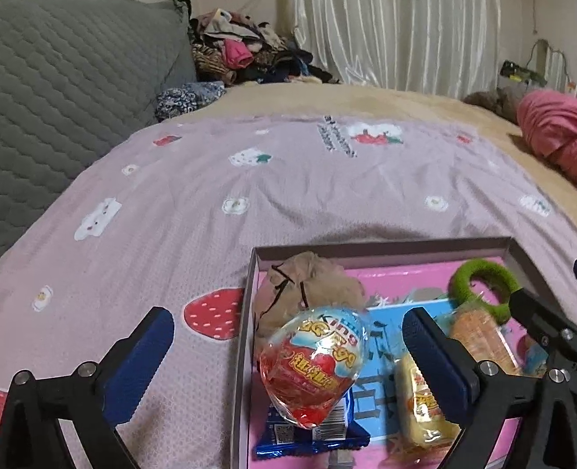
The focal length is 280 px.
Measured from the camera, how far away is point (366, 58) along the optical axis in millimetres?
1916

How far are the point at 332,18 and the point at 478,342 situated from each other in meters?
2.416

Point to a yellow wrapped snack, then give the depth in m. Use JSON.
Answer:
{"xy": [422, 402], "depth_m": 0.139}

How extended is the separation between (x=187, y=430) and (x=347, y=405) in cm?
11.3

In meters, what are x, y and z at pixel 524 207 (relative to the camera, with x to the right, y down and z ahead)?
(0.403, -0.045, 0.341)

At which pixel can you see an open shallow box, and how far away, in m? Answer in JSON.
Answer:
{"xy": [384, 246], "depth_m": 0.263}

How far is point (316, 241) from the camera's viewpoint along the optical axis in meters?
0.295

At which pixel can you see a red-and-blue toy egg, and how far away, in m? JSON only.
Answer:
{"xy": [313, 370], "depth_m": 0.127}

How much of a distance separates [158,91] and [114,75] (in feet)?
0.908

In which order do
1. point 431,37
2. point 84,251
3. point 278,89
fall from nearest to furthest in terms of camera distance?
1. point 84,251
2. point 278,89
3. point 431,37

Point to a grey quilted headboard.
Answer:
(27,102)

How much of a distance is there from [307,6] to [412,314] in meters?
2.491

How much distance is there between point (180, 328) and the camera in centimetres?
21.8

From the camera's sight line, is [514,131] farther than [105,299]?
Yes

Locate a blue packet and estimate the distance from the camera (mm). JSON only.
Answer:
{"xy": [313, 435], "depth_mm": 135}

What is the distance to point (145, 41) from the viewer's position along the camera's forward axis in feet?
2.577

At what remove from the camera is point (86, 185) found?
15.95 inches

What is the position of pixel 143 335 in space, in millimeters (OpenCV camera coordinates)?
(-53, 37, 86)

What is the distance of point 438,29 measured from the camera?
1.740 meters

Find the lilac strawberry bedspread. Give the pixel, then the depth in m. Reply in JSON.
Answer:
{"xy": [295, 173], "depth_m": 0.414}

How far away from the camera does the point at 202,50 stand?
129.1cm

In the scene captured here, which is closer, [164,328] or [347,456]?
[164,328]

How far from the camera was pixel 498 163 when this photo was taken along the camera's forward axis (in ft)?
1.533
